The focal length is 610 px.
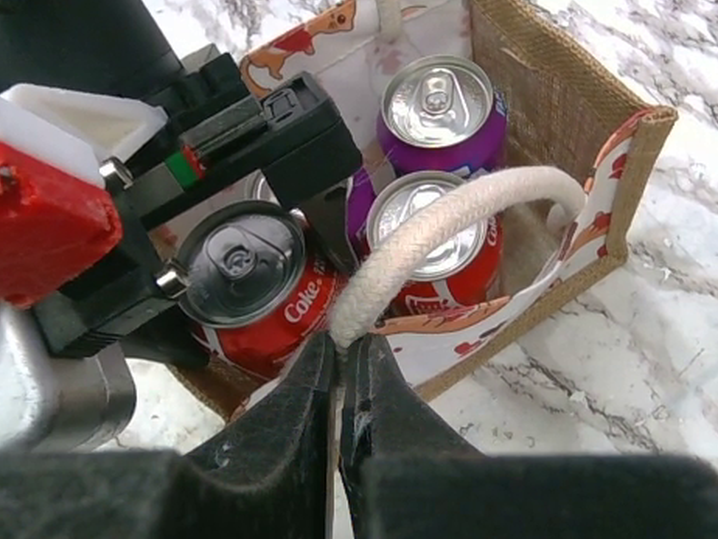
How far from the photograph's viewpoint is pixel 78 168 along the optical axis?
0.324 ft

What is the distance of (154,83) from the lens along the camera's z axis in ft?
0.504

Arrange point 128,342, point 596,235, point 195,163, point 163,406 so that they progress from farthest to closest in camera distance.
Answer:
point 163,406 → point 596,235 → point 128,342 → point 195,163

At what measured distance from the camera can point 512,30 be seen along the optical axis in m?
0.274

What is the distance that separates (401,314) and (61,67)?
17.6 cm

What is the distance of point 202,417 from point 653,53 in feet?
1.254

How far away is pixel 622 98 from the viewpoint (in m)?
0.231

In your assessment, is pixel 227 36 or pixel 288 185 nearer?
pixel 288 185

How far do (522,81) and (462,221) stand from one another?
0.615 ft

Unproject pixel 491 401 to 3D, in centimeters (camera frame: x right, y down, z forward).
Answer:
(7.6, 7.6, 34.9)

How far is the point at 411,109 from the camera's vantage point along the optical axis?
29.7cm

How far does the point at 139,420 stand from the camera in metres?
0.393

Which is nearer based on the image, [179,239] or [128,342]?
[128,342]

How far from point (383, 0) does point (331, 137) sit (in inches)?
6.61

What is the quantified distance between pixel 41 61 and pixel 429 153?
18.0 centimetres

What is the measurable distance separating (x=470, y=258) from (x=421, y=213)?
129 mm

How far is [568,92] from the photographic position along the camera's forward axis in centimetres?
27.3

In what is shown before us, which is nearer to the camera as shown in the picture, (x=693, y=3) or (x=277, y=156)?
(x=277, y=156)

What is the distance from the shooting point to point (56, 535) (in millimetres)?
32

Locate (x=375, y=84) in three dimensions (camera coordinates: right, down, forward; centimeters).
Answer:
(0.9, -10.0, 33.0)

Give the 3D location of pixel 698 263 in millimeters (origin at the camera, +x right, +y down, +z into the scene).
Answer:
(199, -4, 350)

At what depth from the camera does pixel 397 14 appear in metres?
0.290

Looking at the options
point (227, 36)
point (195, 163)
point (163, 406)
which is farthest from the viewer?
point (227, 36)
